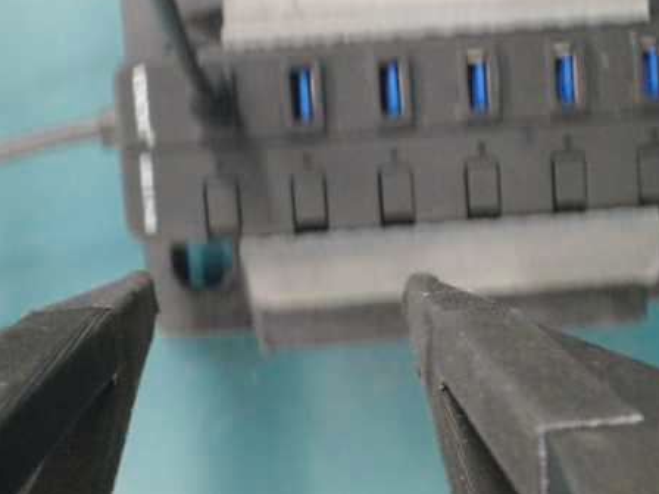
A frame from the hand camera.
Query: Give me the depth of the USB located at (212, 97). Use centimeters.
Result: Depth: 21.5cm.
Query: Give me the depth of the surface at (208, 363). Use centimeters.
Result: Depth: 28.2cm.
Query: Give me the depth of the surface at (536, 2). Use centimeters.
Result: Depth: 23.0cm.
